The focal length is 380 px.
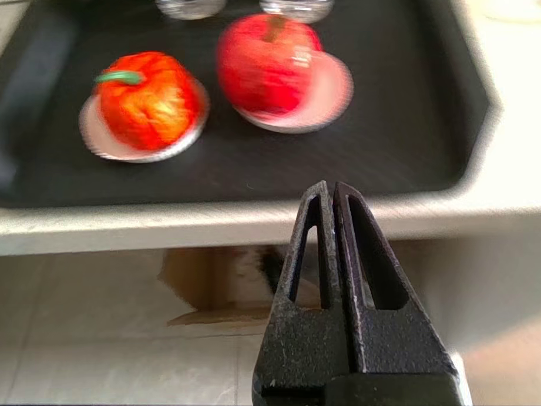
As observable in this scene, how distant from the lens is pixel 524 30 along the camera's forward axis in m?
0.404

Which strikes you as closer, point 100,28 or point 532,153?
point 532,153

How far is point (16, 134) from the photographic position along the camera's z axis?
0.360 metres

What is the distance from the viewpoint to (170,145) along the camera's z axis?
1.115 ft

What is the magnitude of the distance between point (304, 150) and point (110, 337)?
98.6 centimetres

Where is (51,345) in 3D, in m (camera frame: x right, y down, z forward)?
(-0.602, 0.394, 1.090)

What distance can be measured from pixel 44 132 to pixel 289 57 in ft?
0.785

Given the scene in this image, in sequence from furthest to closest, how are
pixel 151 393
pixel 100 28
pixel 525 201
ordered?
pixel 151 393
pixel 100 28
pixel 525 201

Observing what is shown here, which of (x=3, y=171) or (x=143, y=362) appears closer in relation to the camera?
(x=3, y=171)

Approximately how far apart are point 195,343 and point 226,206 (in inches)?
33.77

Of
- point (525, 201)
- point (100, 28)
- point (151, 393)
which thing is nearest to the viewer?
point (525, 201)

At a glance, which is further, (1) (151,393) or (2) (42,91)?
(1) (151,393)

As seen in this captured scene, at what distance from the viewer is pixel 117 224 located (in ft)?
1.036

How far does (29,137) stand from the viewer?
14.31 inches

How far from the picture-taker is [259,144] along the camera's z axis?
0.345m

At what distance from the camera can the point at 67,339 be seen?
43.08 inches

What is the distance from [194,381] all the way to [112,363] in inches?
9.14

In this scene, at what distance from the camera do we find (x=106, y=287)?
1.164 m

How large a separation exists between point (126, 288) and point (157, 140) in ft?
3.093

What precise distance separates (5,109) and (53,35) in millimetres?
116

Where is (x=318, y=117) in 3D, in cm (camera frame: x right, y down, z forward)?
(4.3, -7.7, 34.0)

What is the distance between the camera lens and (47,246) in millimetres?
330

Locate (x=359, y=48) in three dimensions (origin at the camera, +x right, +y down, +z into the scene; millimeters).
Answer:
(96, -166, 403)
